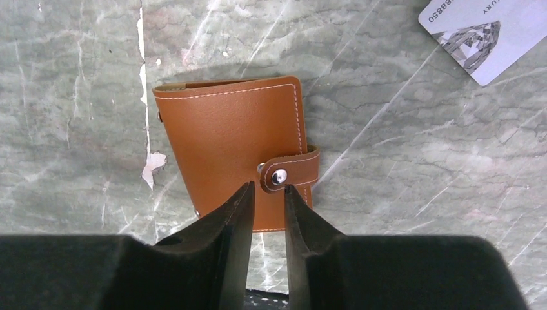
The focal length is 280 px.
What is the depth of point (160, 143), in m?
0.176
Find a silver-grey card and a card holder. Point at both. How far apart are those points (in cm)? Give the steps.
Silver-grey card: at (480, 29), depth ≈ 13.0 cm
Card holder: at (232, 152), depth ≈ 15.6 cm
Offset in the image plane ≈ 13.4 cm
Depth offset = 15.6 − 13.0 = 2.6 cm
Total distance = √(offset in the image plane² + depth offset²) = √(13.4² + 2.6²) = 13.6 cm
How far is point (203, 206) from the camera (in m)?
0.182
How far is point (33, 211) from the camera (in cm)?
21.3
